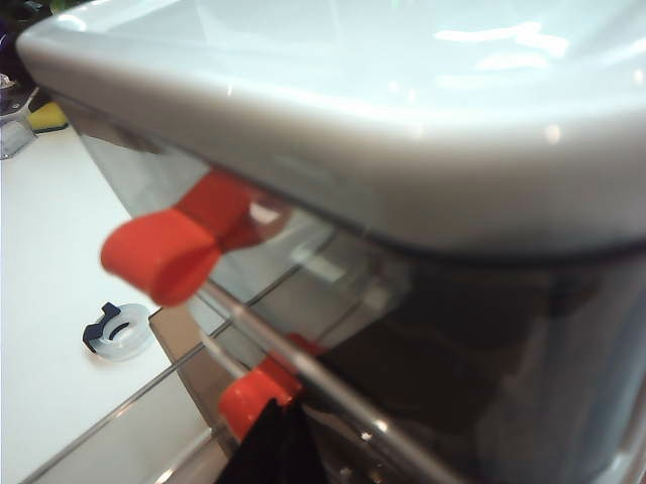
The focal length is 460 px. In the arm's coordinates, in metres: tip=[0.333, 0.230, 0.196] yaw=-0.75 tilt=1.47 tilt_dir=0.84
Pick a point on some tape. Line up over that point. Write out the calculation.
Tape: pixel (120, 331)
Going straight down, the gripper lands: below the image
Offset right in the image ≈ -0.201 m
Offset up in the image ≈ 0.202 m
Image right, in the arm's axes = (cos(yaw), sin(yaw)) = (cos(-0.75), sin(-0.75)) = (0.732, -0.682)
Image up, in the arm's axes = (-sin(yaw), cos(yaw)) = (0.682, 0.732)
Move = offset right × image right + offset up × image up = -0.201 × (0.732, -0.682) + 0.202 × (0.682, 0.732) = (-0.009, 0.285) m
Goal = tip + move = (0.333, 0.230) + (-0.009, 0.285) = (0.324, 0.515) m
Length of the move = √((-0.009)² + 0.285²) = 0.285 m
Lined up before the move (within 0.02 m)? 0.285 ≥ 0.02, so no
